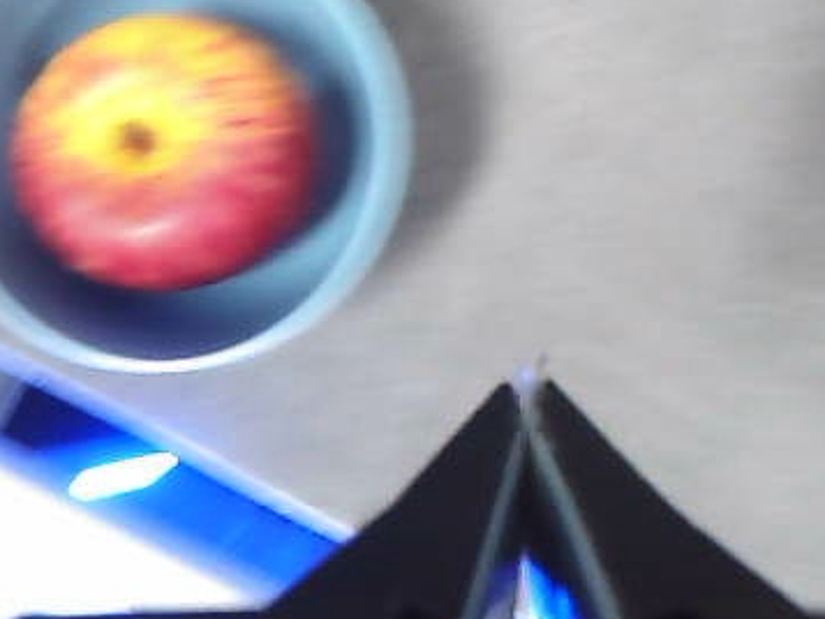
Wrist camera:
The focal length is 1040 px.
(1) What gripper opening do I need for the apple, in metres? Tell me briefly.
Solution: The apple is approximately 0.08 m in width.
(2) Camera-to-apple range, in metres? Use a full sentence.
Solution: Along the camera's viewing axis, the apple is 0.26 m out.
